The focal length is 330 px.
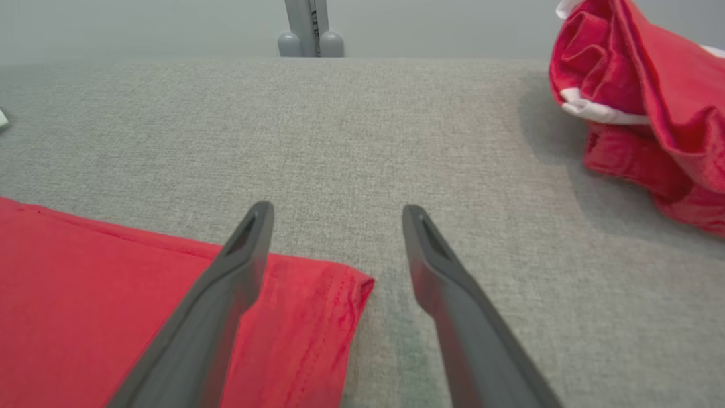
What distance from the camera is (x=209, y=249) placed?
0.144 m

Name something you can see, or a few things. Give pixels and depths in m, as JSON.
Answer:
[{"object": "garment", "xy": [48, 293], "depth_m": 0.129}, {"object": "grey upright post", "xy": [306, 5], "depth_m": 0.492}]

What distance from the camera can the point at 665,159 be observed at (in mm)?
151

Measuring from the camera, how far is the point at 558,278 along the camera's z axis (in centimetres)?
14.2

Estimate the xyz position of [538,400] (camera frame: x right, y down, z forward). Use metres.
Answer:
(0.030, 0.033, 0.057)

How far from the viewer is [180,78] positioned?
245 millimetres

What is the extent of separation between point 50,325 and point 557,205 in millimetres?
231

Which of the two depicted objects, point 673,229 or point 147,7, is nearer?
point 673,229

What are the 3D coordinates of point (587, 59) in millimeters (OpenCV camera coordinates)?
(108, -70, 160)

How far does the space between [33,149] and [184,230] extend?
0.144 m

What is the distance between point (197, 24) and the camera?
20.43 inches

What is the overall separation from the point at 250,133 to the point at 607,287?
19.8 cm

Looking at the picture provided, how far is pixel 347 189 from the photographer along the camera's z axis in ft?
0.555

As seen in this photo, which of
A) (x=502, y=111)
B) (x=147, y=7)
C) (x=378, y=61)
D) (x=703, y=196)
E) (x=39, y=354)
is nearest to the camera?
(x=39, y=354)

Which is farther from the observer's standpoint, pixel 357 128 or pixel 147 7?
pixel 147 7

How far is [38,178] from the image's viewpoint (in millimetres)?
178

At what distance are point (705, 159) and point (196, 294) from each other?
162 mm

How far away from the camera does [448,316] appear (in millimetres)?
74
